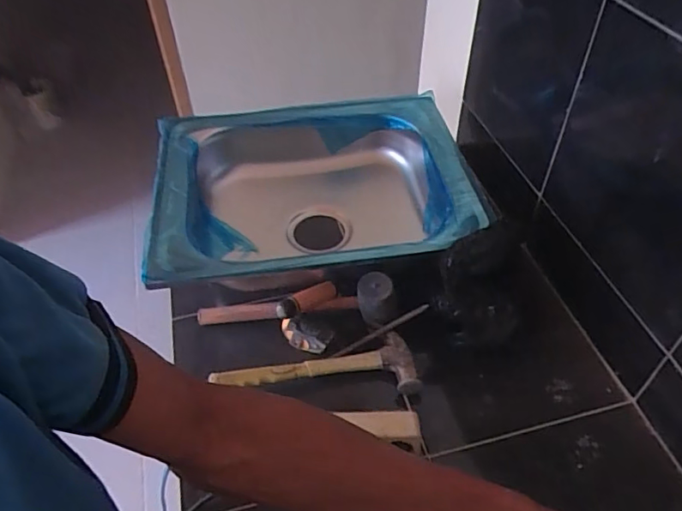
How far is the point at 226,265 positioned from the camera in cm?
73.5

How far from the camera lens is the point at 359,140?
1040 millimetres

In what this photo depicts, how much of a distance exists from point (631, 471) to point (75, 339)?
63.1 centimetres

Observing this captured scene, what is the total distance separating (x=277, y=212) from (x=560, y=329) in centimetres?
55.3

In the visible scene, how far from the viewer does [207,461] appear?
0.36 m

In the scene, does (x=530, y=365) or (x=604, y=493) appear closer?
(x=604, y=493)

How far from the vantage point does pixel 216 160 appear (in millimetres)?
1001

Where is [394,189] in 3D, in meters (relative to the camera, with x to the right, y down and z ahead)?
(0.104, -0.130, 1.038)

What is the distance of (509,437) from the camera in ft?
2.23

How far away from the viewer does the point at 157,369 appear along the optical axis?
359 mm

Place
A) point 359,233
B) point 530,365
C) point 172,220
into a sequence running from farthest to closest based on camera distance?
point 359,233 > point 172,220 > point 530,365

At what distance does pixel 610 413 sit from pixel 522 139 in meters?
0.70

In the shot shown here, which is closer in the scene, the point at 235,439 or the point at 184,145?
the point at 235,439

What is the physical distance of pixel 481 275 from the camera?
2.286 ft

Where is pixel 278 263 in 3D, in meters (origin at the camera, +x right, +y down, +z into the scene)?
(-0.087, 0.011, 0.733)

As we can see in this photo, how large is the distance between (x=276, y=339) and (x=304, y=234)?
1.022ft

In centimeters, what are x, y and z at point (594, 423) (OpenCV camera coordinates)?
(32.9, 21.8, 69.0)

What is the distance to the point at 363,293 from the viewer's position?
74.9 centimetres

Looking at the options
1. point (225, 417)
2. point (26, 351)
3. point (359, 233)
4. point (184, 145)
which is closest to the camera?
point (26, 351)

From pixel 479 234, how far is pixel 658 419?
320 mm

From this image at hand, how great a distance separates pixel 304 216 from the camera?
3.323 ft

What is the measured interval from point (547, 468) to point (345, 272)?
38.3 centimetres

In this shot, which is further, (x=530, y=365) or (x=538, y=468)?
(x=530, y=365)
